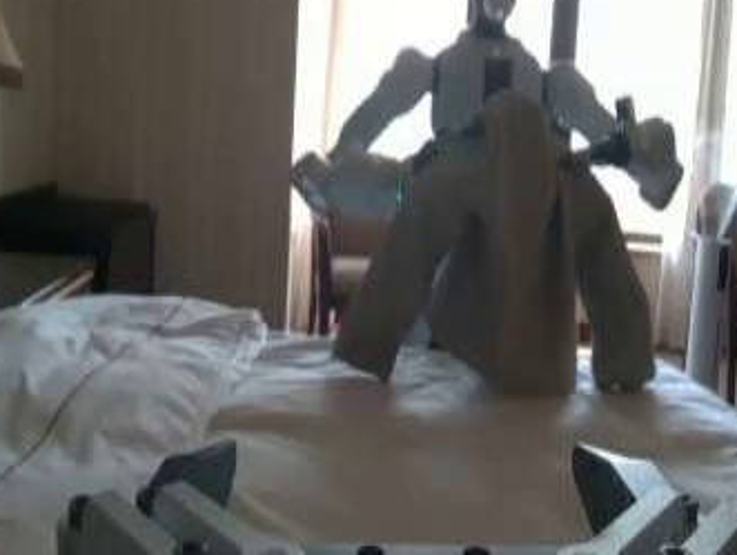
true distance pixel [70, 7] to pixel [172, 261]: 3.3 feet
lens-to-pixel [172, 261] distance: 11.1 feet
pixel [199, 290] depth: 11.2 feet
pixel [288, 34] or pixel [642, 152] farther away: pixel [288, 34]
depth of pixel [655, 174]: 5.7 feet
